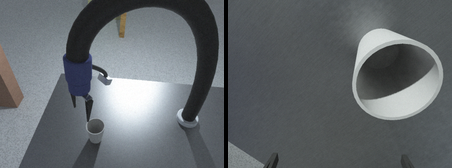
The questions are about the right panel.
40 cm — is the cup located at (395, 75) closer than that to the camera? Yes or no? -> yes
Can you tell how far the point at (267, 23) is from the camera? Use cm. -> 22.1 cm
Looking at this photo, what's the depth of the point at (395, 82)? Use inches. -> 8.3 in
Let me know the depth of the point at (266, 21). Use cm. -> 22.0 cm
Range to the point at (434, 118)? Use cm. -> 27.6 cm
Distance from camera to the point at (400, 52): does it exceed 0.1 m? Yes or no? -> yes
